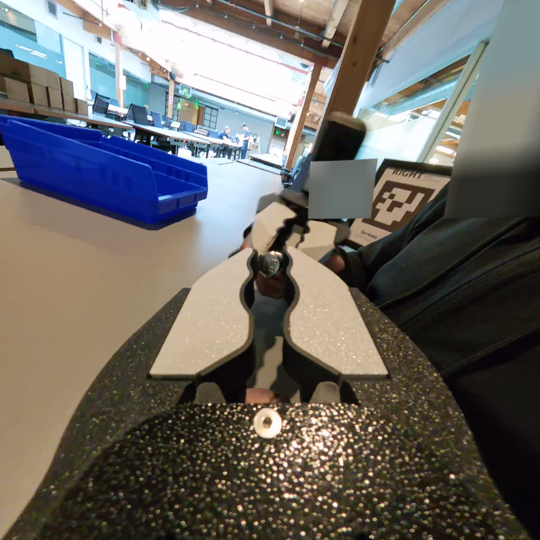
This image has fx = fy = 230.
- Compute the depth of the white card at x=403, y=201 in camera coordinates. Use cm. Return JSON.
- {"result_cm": 68.2}
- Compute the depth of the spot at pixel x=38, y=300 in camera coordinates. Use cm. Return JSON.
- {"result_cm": 20.9}
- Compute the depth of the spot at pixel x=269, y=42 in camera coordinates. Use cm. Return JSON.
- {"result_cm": 478.0}
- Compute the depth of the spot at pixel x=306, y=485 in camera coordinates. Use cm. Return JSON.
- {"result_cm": 4.2}
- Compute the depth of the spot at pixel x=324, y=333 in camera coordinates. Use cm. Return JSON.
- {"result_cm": 7.6}
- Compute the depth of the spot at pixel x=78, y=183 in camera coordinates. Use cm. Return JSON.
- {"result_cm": 39.6}
